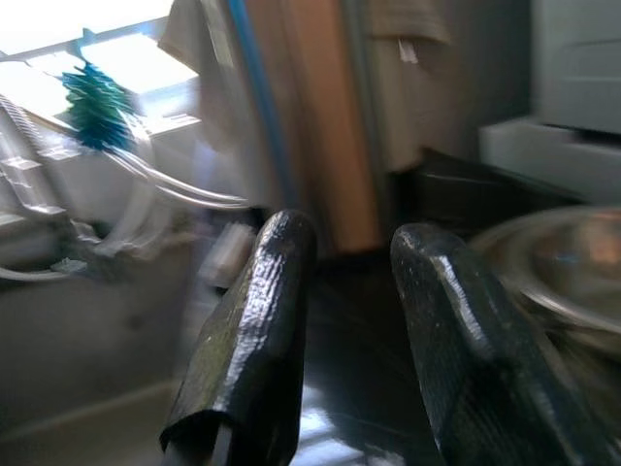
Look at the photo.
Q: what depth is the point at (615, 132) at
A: 340 mm
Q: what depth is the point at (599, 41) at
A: 328 mm
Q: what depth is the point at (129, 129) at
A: 363 mm
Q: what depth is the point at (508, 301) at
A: 62 mm
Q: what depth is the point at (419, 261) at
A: 78 mm
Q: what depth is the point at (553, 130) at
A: 399 mm
